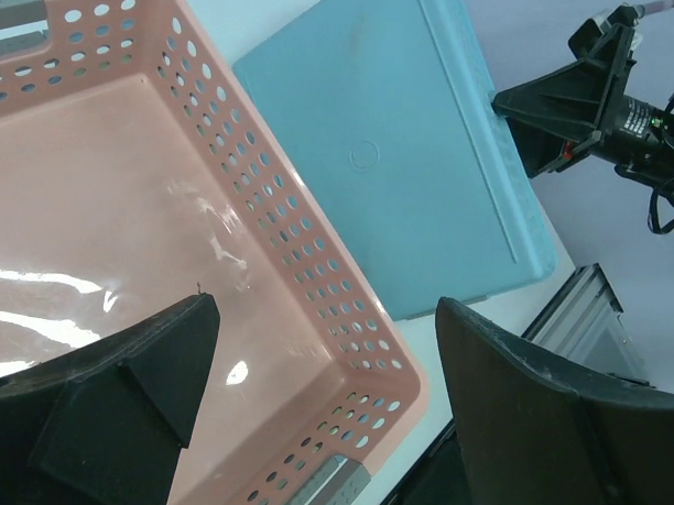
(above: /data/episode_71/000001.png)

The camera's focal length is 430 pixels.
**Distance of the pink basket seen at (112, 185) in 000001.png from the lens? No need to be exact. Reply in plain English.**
About 278 mm from the camera.

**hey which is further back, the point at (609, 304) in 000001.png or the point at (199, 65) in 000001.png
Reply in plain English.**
It's the point at (609, 304) in 000001.png.

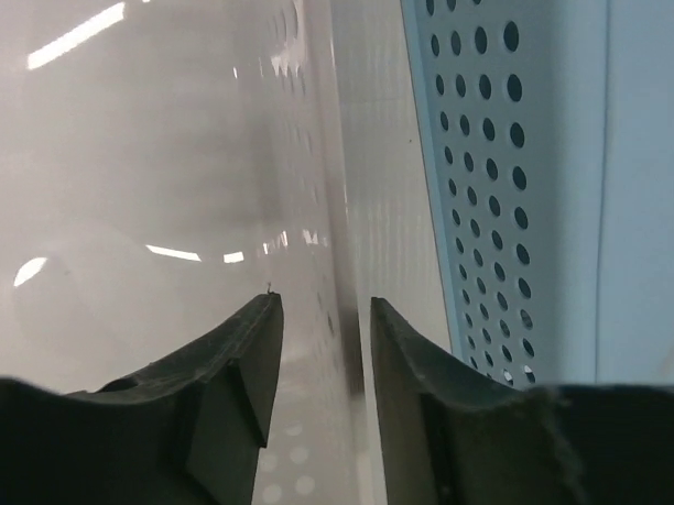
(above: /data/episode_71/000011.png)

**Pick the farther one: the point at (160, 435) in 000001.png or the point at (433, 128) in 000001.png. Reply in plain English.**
It's the point at (433, 128) in 000001.png.

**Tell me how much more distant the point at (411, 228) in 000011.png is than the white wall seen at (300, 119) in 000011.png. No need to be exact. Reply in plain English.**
Around 36 mm deeper.

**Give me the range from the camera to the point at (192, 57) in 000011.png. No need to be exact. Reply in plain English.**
I'd say 161 mm.

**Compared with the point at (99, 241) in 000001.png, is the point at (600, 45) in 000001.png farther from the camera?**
yes

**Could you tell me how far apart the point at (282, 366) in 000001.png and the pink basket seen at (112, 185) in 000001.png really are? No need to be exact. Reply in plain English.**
Somewhere around 168 mm.

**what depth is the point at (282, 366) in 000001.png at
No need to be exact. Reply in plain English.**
Close to 311 mm.

